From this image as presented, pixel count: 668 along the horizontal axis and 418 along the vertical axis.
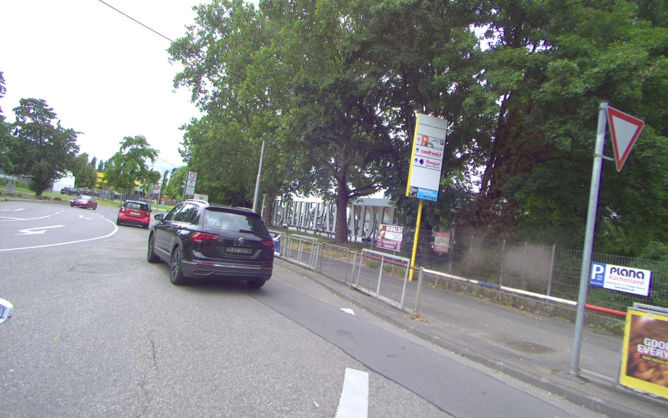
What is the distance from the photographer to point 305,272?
10971mm

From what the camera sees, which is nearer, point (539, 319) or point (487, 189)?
point (539, 319)

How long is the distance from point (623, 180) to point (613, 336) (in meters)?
3.92

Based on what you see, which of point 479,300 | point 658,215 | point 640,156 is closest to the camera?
point 640,156

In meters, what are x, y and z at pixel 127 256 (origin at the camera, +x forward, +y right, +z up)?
(8.89, -5.39, -0.96)

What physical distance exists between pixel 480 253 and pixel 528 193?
2297 millimetres

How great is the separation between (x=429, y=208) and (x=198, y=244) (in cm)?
909

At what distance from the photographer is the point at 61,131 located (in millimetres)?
43545

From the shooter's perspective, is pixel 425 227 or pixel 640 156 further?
pixel 425 227

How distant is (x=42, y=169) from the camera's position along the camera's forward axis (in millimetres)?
41456

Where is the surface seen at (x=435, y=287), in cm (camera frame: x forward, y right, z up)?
(1042, 302, -201)

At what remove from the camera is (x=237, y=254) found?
620 cm

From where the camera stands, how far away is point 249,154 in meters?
34.3

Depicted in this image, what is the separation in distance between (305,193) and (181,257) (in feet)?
74.8

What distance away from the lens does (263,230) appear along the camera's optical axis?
6555 millimetres

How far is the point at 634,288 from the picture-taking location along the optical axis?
7178mm

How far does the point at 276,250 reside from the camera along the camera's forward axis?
6.82 m

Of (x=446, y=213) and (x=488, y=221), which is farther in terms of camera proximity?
(x=446, y=213)

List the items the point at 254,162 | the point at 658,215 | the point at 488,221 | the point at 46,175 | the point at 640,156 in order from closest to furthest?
the point at 640,156, the point at 488,221, the point at 658,215, the point at 254,162, the point at 46,175

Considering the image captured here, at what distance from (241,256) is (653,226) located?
22.0 meters

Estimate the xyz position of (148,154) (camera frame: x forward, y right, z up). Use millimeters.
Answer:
(63750, -34785, 11386)

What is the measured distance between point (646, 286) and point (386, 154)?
923 cm

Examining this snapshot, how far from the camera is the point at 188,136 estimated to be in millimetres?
25461
